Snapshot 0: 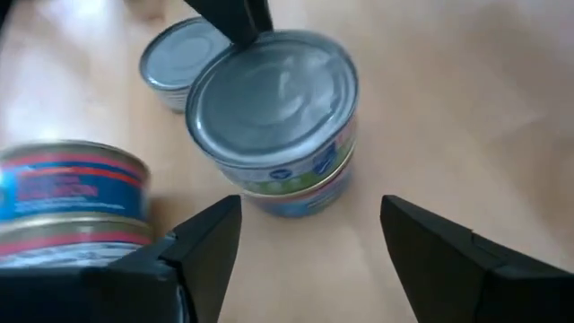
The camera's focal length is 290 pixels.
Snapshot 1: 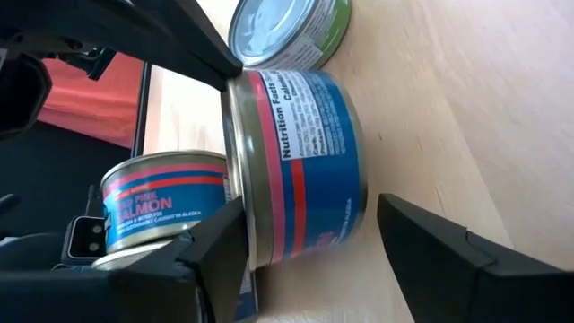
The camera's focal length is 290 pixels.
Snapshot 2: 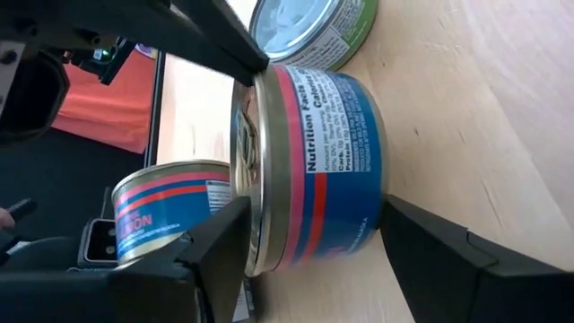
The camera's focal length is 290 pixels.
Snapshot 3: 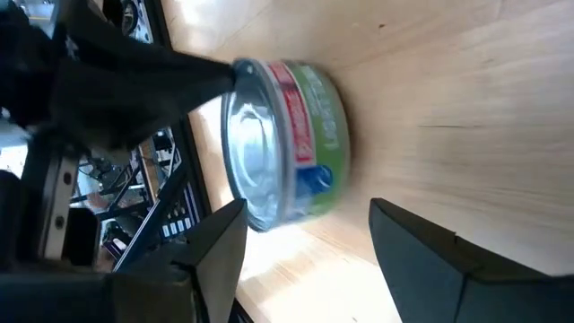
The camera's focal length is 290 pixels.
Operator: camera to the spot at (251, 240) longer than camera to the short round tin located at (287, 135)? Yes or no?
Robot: Yes
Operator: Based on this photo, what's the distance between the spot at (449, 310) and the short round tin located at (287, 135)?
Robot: 7.8 centimeters
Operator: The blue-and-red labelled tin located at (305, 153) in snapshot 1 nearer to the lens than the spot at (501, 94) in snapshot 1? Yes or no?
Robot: Yes
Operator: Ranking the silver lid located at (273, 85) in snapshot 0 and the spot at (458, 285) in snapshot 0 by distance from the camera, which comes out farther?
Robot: The silver lid located at (273, 85) in snapshot 0
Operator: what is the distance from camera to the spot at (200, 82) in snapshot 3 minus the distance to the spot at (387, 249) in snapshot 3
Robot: 5.7 centimeters
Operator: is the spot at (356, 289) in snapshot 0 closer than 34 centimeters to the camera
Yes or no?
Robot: Yes
